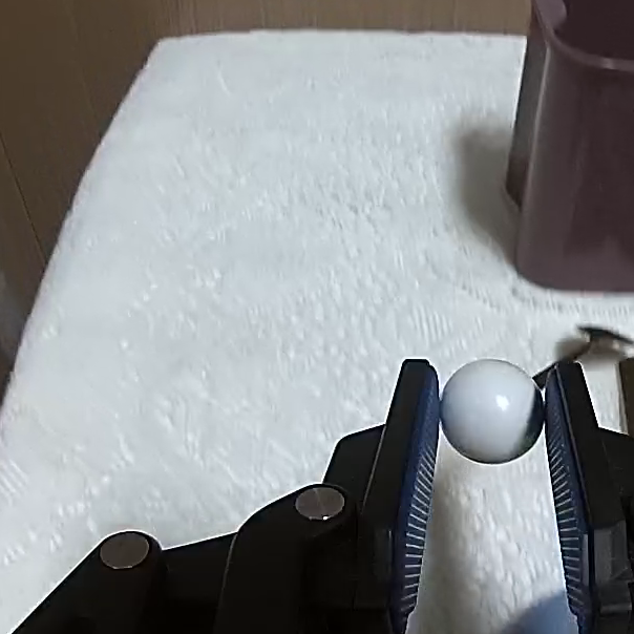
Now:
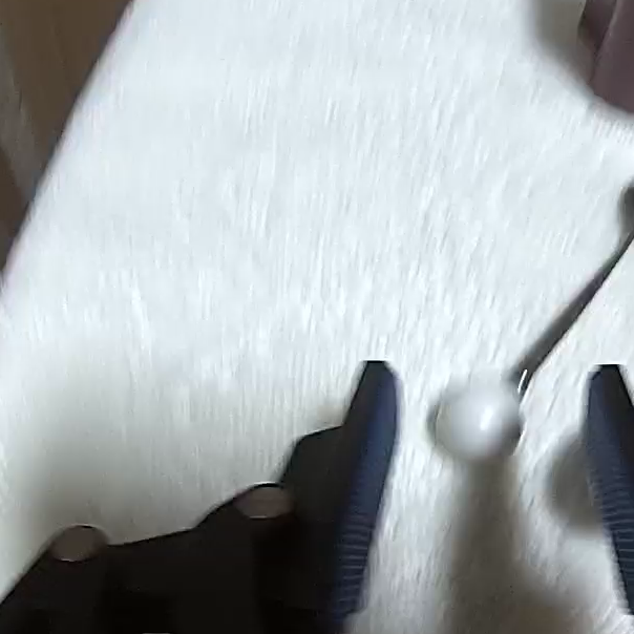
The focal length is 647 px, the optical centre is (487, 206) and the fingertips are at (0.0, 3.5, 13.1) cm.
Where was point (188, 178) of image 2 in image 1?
[127, 402]
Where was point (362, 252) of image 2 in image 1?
[292, 467]
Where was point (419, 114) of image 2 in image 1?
[343, 313]
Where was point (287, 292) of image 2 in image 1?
[225, 500]
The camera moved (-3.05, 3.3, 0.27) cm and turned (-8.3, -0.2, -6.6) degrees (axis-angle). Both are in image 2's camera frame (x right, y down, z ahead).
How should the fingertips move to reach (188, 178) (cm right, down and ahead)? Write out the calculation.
Same point in image 1: (127, 402)
Lens distortion: too large to triangulate
Depth by eye: about 19.4 cm
Right of the camera: about -9.7 cm
Down from the camera: about -0.9 cm
From the fingertips = (right, down, depth) - fingertips = (-9.7, -0.9, 19.4) - (0.0, 3.5, 13.1) = (-9.7, -4.4, 6.3) cm
Between the fingers? no
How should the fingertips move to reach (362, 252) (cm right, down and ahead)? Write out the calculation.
Same point in image 1: (292, 467)
Lens distortion: too large to triangulate
Depth by eye: about 19.2 cm
Right of the camera = (x - centre x) * depth / focal length = (362 - 487) * 19.2 / 647 = -3.7 cm
Down from the camera = (y - centre y) * depth / focal length = (252 - 206) * 19.2 / 647 = 1.4 cm
From the fingertips = (right, down, depth) - fingertips = (-3.7, 1.4, 19.2) - (0.0, 3.5, 13.1) = (-3.7, -2.1, 6.1) cm
Between the fingers? no
